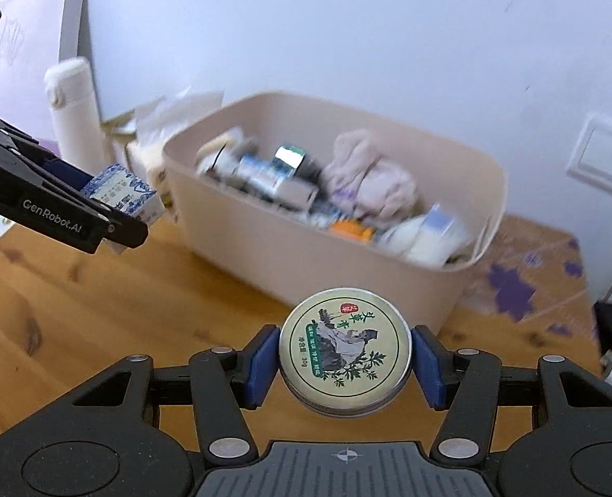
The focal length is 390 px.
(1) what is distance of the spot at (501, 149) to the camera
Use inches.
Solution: 16.4
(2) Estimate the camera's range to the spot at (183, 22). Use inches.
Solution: 19.0
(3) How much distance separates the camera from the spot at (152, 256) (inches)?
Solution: 15.8
